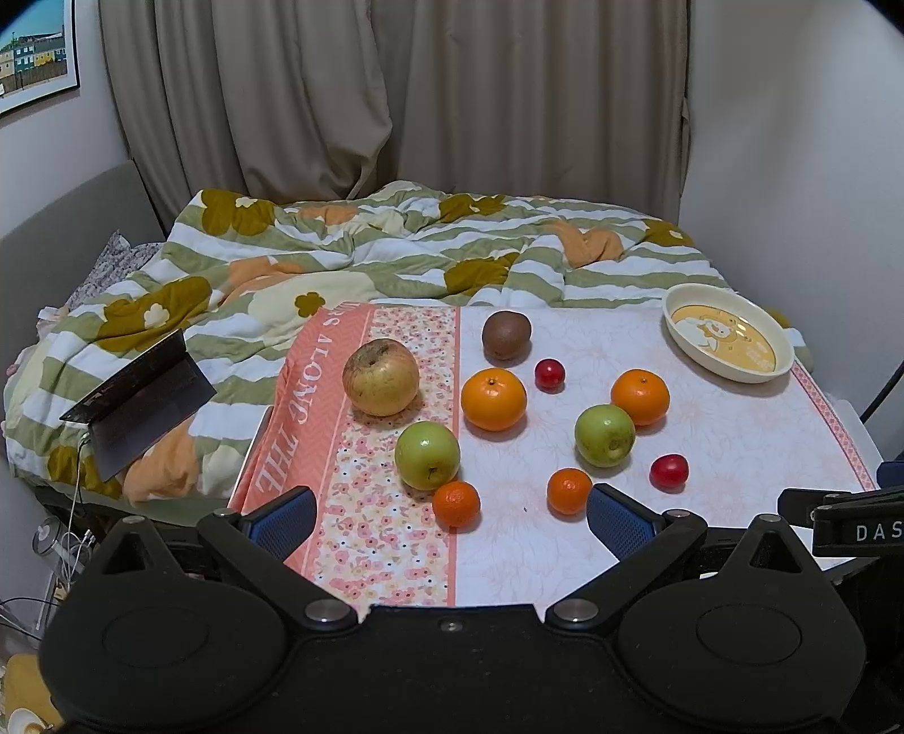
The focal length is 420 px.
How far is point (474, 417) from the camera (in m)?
0.37
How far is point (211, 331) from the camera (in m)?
0.82
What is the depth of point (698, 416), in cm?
39.0
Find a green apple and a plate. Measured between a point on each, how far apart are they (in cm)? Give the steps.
Green apple: at (428, 454), depth ≈ 31.7 cm
Plate: at (717, 327), depth ≈ 49.6 cm
Gap across the image ≈ 40.8 cm
Depth gap = 49.6 − 31.7 = 17.9 cm
Straight-line distance = √(gap across the image² + depth gap²) = √(40.8² + 17.9²) = 44.6 cm
